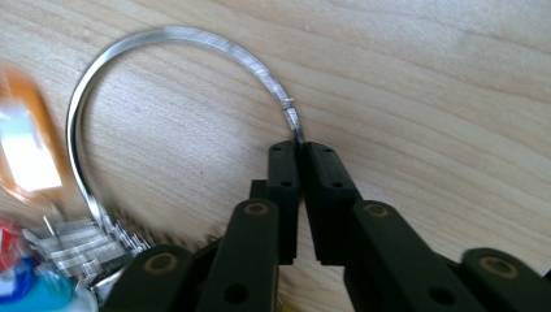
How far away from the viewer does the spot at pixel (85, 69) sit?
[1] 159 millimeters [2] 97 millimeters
[2]
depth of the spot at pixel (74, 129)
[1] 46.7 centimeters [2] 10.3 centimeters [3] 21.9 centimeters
[2]
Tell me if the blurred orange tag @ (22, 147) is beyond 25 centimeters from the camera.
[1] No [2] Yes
[1]
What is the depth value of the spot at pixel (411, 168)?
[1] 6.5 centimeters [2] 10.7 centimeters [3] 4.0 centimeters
[2]
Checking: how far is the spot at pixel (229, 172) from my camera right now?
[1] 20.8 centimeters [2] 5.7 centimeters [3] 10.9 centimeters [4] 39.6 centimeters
[3]
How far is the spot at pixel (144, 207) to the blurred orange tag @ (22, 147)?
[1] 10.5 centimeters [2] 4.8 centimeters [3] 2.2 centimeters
[2]
